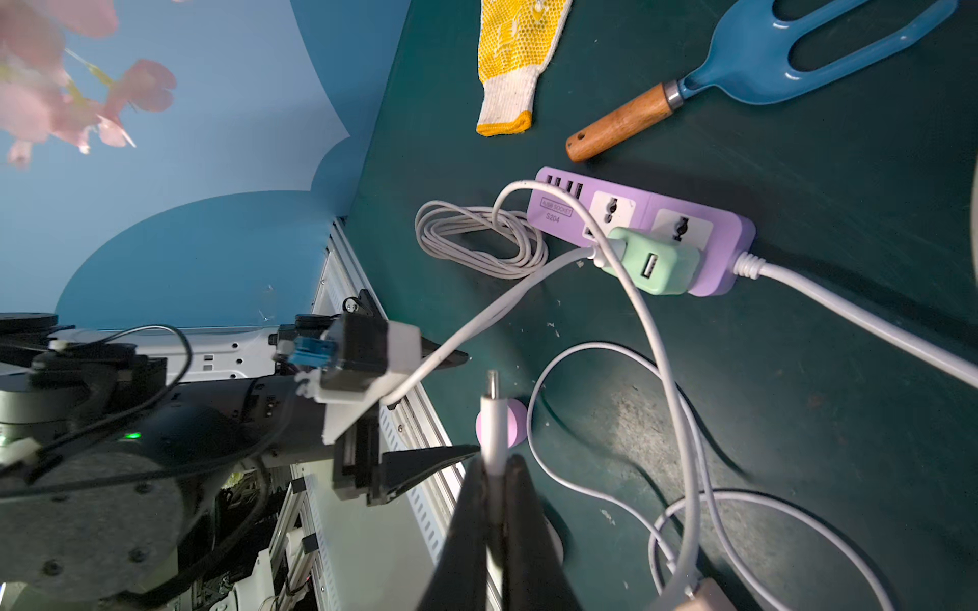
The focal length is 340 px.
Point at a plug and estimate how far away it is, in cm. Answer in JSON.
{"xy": [660, 264], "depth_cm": 18.2}
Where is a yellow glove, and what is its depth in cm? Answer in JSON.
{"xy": [521, 24], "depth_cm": 35.1}
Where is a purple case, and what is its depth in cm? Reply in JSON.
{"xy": [701, 225], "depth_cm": 20.0}
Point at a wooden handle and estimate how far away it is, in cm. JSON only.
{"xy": [647, 109], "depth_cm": 24.5}
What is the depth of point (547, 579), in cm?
6.2
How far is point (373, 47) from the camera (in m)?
0.566
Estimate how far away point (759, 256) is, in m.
0.209
